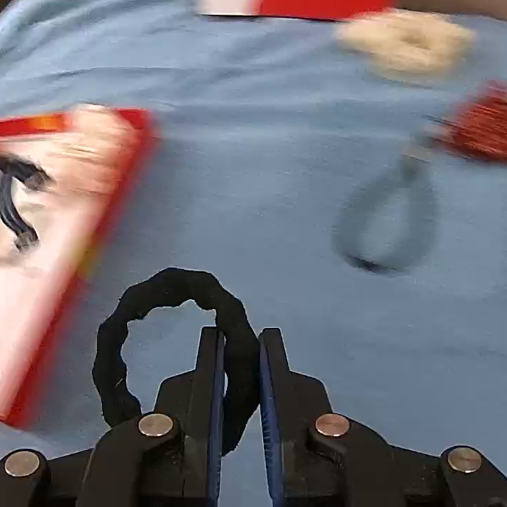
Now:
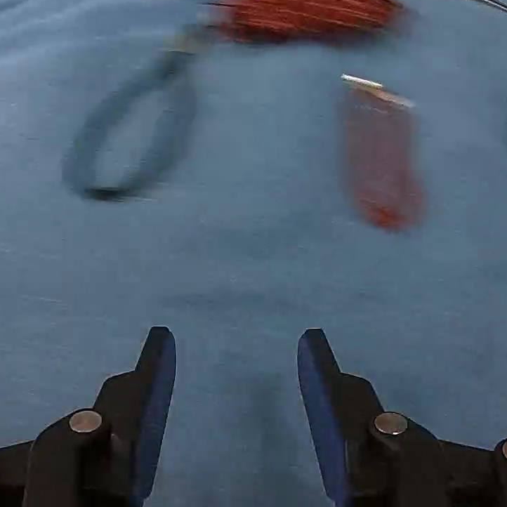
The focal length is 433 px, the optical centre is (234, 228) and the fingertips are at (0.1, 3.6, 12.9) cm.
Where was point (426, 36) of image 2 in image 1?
out of view
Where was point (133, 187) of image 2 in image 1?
[393, 263]
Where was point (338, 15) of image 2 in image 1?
out of view
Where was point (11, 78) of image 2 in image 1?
[258, 149]
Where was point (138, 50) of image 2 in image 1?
[380, 150]
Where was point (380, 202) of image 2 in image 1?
out of view
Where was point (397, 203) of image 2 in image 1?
out of view
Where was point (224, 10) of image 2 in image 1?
[447, 128]
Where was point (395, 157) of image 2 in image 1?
out of view
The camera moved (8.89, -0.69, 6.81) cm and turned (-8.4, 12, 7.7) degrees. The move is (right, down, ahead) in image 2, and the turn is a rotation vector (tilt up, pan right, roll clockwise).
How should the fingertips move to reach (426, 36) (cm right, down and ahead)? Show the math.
In image 1: out of view, so can't triangulate
Depth by eye ~ 22.3 cm
Right of the camera ~ 11.5 cm
Down from the camera ~ -11.5 cm
Offset = (right, down, depth) - fingertips = (11.5, -11.5, 22.3) - (0.1, 3.6, 12.9) = (11.4, -15.1, 9.4) cm
Between the fingers? no
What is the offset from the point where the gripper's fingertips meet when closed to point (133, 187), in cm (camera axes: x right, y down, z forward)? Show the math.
In image 1: (393, 263)
Lens distortion: too large to triangulate
Depth by eye ~ 19.7 cm
Right of the camera = (x - centre x) * depth / focal length = (133 - 234) * 19.7 / 433 = -4.6 cm
Down from the camera = (y - centre y) * depth / focal length = (187 - 228) * 19.7 / 433 = -1.9 cm
Offset = (right, down, depth) - fingertips = (-4.6, -1.9, 19.7) - (0.1, 3.6, 12.9) = (-4.7, -5.5, 6.8) cm
Between the fingers? no
